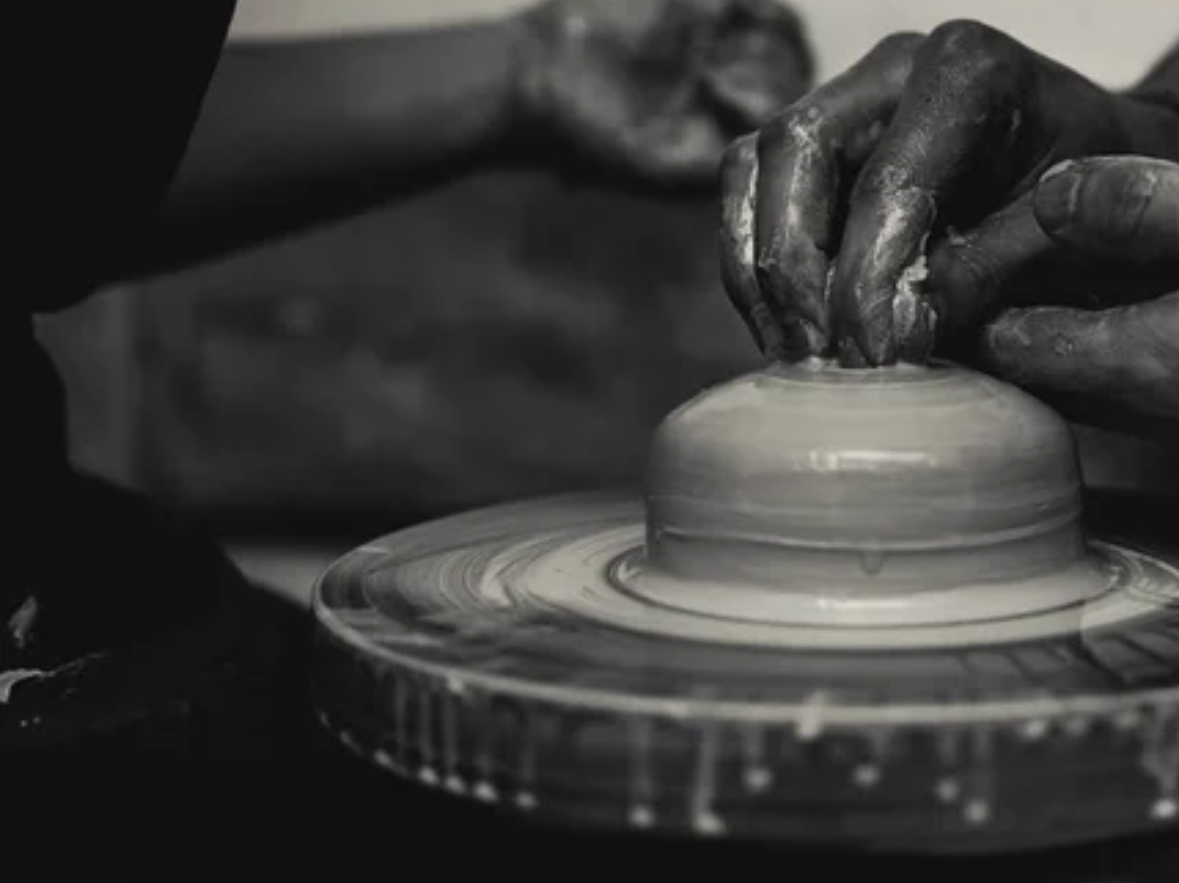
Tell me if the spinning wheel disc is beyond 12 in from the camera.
Yes
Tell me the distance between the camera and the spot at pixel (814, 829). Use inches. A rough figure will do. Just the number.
27
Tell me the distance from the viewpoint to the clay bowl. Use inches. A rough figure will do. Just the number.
31
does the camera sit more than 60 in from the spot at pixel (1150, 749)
No
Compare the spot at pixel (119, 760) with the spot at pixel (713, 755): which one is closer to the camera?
spot at pixel (713, 755)
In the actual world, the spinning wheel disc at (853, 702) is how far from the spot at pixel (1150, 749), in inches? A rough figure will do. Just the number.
3
